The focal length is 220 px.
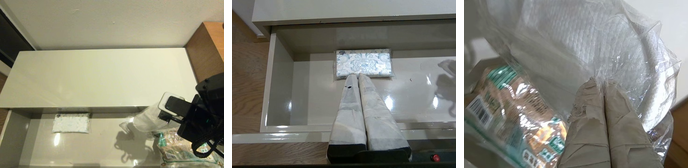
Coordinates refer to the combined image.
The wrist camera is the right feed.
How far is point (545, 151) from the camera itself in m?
0.428

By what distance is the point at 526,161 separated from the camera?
15.98 inches

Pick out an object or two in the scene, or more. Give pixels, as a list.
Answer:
- bagged slippers (583, 44)

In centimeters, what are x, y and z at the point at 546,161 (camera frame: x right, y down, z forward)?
(-6.0, 15.9, 43.5)

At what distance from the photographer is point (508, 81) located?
358 mm

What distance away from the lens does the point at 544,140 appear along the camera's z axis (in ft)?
1.375

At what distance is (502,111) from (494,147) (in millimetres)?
59

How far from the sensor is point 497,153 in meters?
0.366

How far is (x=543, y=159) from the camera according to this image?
430mm

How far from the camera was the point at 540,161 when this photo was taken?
0.427 m

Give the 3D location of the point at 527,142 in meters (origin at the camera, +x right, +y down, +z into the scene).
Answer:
(-0.090, 0.108, 0.402)

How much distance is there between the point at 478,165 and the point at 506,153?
47 mm

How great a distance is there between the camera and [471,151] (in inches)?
13.69
